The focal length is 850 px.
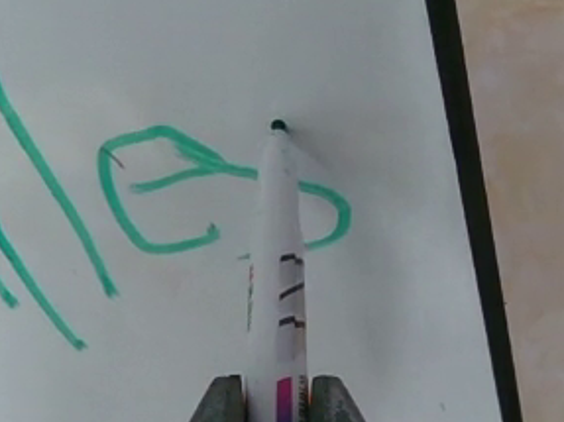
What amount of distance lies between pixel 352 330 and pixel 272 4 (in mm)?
87

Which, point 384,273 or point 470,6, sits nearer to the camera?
point 384,273

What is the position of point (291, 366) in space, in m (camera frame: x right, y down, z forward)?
(0.002, 0.025, 0.137)

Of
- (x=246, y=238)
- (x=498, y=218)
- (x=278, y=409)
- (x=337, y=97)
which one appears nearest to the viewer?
(x=278, y=409)

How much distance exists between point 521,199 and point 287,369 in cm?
25.3

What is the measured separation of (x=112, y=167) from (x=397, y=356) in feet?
0.285

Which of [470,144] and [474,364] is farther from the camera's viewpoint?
[474,364]

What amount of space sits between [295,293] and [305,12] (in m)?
0.056

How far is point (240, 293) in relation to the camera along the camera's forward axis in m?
0.212

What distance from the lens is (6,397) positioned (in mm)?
244

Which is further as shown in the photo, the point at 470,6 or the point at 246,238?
the point at 470,6

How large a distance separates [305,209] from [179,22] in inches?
1.99

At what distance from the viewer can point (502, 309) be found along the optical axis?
0.207 m

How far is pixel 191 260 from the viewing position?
0.679ft

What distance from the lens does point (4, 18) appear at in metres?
0.175

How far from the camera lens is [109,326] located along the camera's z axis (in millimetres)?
223

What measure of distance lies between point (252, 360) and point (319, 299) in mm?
72

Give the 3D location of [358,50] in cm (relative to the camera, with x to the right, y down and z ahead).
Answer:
(1.5, -3.2, 17.1)

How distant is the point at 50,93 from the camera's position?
184 mm

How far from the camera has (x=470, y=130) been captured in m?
0.180

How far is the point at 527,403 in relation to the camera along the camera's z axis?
1.149 feet

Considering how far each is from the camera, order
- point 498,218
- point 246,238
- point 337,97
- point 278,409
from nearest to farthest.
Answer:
point 278,409 → point 337,97 → point 246,238 → point 498,218

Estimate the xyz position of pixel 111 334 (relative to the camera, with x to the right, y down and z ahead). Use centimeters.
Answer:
(-4.5, 3.3, 22.4)
